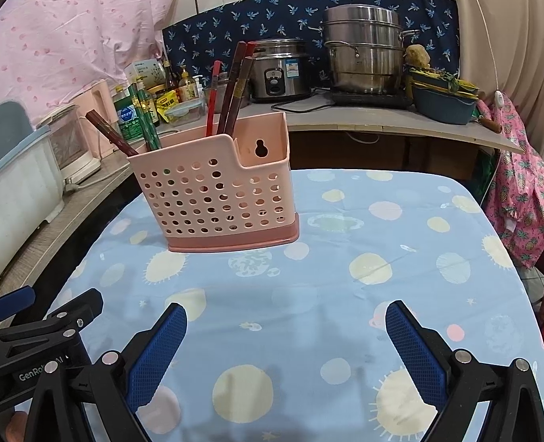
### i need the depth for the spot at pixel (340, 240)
0.289 m.

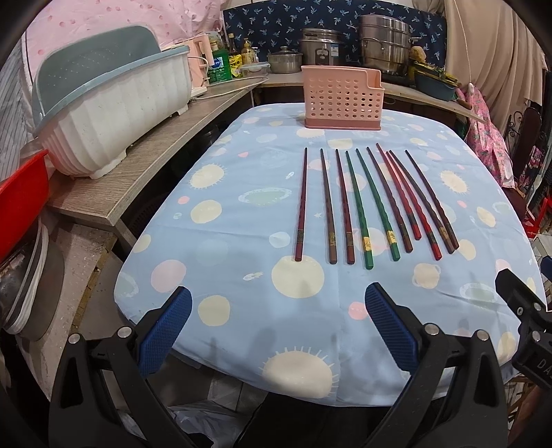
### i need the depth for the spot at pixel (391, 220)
0.247 m.

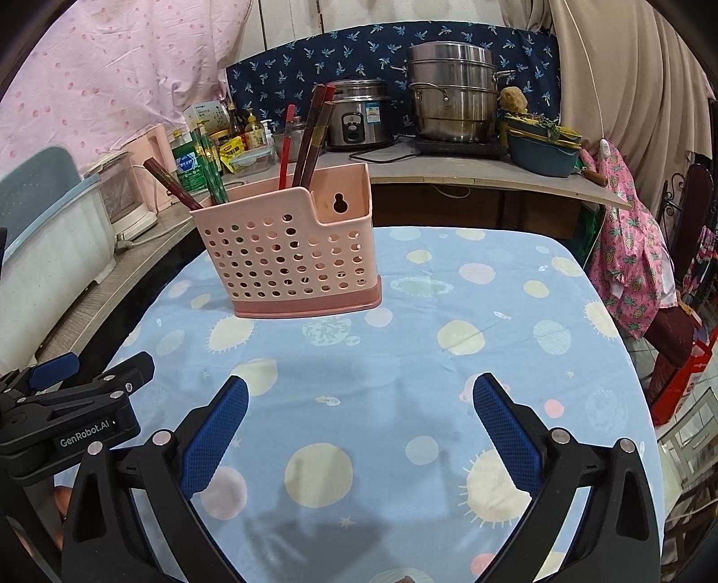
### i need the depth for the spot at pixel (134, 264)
0.370 m.

